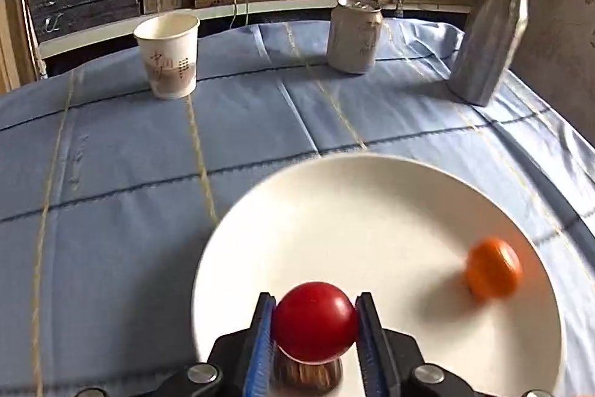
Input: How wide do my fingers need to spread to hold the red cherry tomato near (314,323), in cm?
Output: Approximately 3 centimeters.
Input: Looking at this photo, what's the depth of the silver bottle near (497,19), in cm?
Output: Approximately 36 centimeters.
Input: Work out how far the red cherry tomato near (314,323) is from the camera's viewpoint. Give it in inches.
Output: Approximately 4 inches.
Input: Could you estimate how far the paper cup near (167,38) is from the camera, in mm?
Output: Approximately 323 millimeters.
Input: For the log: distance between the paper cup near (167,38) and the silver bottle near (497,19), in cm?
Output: Approximately 38 centimeters.
